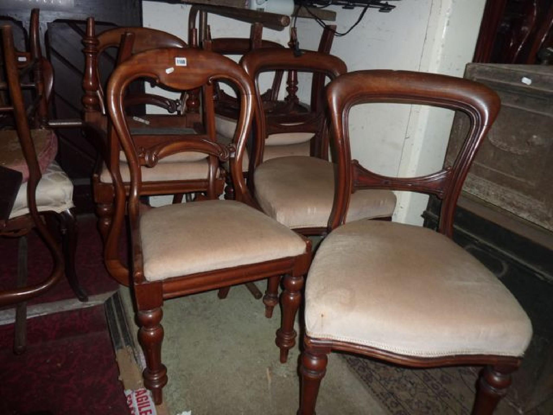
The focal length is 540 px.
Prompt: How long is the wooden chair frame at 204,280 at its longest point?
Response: The length of the wooden chair frame at 204,280 is about 0.83 m.

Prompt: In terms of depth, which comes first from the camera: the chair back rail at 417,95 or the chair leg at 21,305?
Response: When the chair back rail at 417,95 and the chair leg at 21,305 are compared by distance to the camera, the closer is the chair back rail.

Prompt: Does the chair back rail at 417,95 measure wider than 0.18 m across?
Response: yes

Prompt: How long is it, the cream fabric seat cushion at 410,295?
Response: The real-world length of the cream fabric seat cushion at 410,295 comes to approximately 0.44 m.

